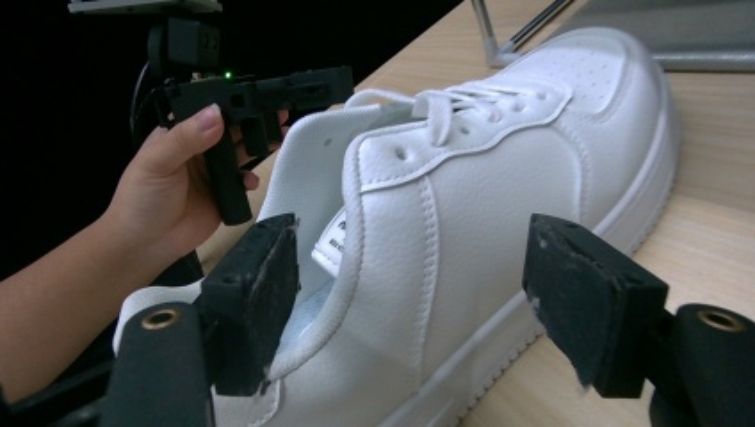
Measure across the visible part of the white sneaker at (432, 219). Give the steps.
Actual size ≈ 11.9 cm
Edges: (397, 94), (482, 392)
Apparent size = √((482 − 397)² + (392 − 94)²) = 310 px
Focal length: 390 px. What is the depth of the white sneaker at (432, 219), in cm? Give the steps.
Depth = focal length × actual size / apparent size = 390 × 11.9 / 310 = 15.0 cm
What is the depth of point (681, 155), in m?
0.190
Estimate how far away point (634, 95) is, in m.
0.165
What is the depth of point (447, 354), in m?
0.128
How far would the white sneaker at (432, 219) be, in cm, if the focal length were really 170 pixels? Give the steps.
Depth = focal length × actual size / apparent size = 170 × 11.9 / 310 = 6.5 cm
